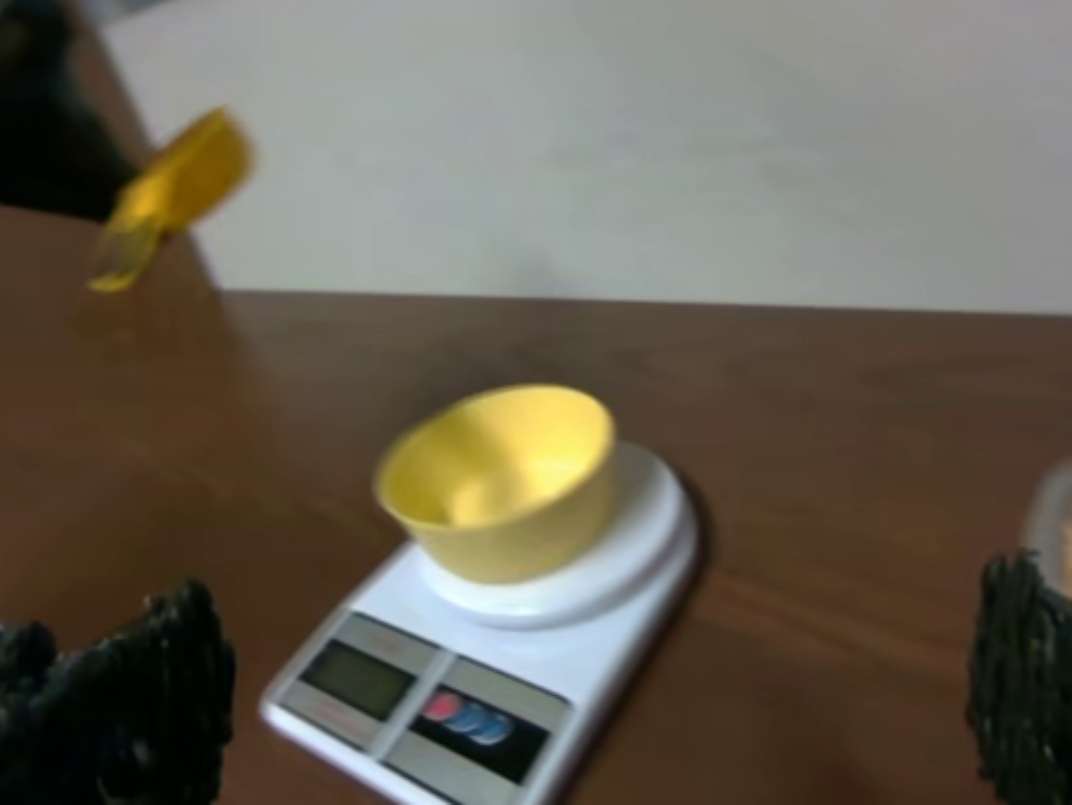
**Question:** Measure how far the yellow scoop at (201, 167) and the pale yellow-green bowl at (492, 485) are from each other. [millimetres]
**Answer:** 210 mm

